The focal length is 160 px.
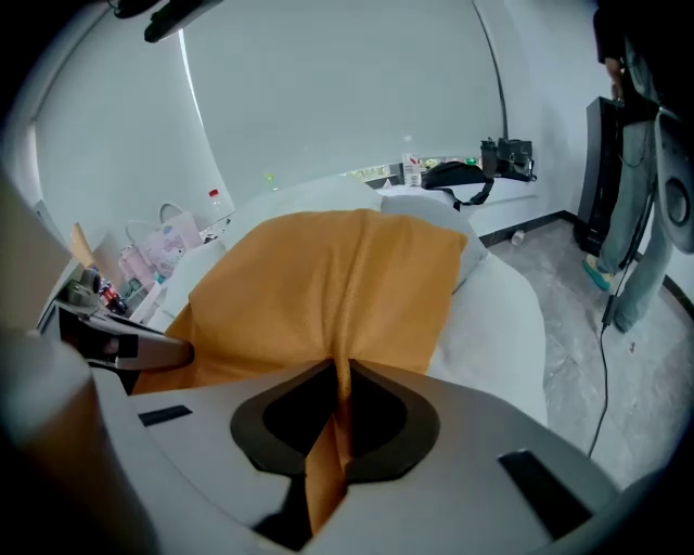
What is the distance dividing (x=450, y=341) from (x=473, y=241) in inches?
8.02

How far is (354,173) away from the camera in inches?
26.26

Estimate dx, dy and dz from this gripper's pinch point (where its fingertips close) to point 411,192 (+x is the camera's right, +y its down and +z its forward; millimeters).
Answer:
(284, -414, 509)

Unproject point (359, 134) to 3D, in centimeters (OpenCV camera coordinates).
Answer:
(5.9, -61.4, 56.7)

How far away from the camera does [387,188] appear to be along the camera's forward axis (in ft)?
2.483

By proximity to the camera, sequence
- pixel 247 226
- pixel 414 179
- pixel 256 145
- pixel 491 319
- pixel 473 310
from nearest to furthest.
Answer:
1. pixel 491 319
2. pixel 473 310
3. pixel 247 226
4. pixel 256 145
5. pixel 414 179

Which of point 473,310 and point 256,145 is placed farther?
point 256,145

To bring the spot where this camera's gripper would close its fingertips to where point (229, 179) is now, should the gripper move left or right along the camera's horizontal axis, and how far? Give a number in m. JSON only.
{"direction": "left", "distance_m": 0.485}

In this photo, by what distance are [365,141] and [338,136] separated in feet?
0.398

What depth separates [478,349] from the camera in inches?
7.34

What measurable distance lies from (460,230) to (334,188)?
31.3cm

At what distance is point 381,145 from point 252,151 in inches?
21.80

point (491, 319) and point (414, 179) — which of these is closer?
point (491, 319)

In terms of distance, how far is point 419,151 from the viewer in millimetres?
647

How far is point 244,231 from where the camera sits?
38.6 centimetres

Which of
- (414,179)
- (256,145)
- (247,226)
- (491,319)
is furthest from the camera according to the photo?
(414,179)

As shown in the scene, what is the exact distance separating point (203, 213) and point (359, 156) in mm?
818

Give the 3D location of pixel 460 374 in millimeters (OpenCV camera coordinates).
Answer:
(162, 137, 183)

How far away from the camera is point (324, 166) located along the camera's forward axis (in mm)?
616

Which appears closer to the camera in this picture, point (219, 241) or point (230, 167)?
point (219, 241)

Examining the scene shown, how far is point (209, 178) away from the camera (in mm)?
568

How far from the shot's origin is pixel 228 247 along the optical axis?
1.260ft

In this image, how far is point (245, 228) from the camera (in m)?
0.388

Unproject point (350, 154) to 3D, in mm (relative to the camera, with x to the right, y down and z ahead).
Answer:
(22, -536, 609)

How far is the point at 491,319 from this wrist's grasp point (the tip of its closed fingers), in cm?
25.0

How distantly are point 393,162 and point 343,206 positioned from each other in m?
0.529
